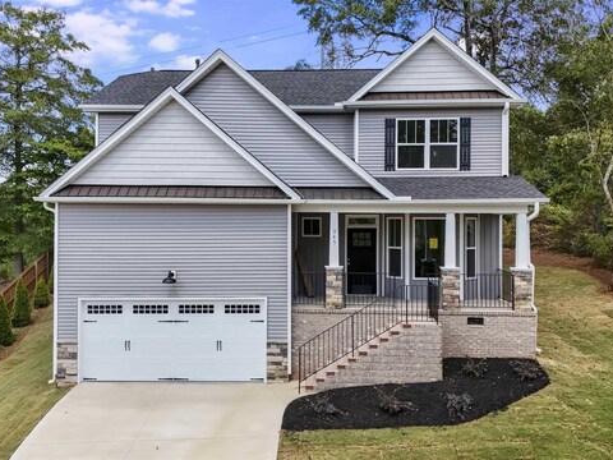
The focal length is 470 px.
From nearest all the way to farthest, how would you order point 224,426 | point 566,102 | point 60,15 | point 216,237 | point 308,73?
point 224,426 → point 216,237 → point 308,73 → point 566,102 → point 60,15

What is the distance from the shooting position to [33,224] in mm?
23546

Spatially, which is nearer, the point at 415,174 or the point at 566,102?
the point at 415,174

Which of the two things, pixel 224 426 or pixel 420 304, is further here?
pixel 420 304

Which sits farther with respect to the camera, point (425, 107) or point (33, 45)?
point (33, 45)

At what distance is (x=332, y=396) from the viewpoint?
9.85 meters

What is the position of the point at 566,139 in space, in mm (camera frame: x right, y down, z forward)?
(9127, -3166, 16743)

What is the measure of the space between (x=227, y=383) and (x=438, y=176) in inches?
318

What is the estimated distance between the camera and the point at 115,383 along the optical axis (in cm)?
1107

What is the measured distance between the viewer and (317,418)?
8.89m

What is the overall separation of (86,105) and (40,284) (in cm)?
791

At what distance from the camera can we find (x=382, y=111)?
44.7ft

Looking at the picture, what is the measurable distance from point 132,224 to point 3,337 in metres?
7.39

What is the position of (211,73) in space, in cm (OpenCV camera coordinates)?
(-259, -425, 1267)

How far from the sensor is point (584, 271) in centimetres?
1857

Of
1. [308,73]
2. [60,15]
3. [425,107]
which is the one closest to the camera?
[425,107]

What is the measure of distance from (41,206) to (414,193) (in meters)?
18.5

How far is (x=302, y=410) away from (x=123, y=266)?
17.8 feet

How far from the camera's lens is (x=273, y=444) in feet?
26.6

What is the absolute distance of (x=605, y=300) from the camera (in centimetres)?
1545

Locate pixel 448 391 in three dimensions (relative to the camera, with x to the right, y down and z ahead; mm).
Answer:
(2951, 3354, 9820)

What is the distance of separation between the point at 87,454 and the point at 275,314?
4.89 m

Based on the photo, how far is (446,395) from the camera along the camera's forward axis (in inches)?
377
